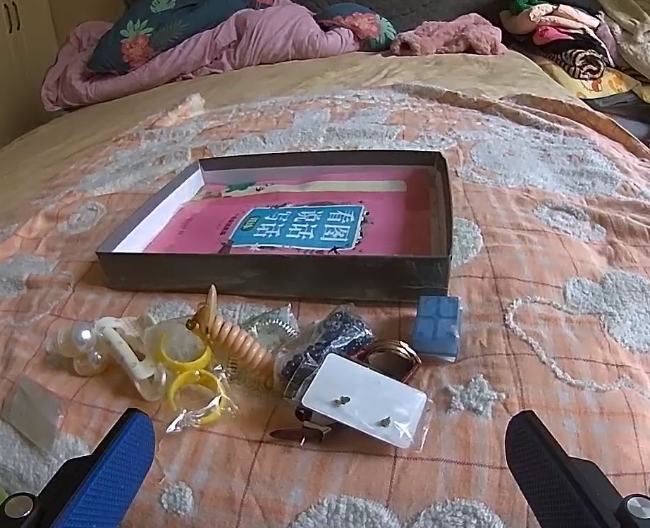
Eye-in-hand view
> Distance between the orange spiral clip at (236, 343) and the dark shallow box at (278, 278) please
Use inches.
2.8
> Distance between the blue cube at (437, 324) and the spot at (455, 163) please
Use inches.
12.7
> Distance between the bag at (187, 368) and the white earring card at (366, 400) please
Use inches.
4.5
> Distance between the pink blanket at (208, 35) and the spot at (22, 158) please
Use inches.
33.9
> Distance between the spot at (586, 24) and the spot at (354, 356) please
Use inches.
69.3
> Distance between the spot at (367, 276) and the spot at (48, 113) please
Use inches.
72.6
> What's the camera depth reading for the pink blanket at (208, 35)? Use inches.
58.5
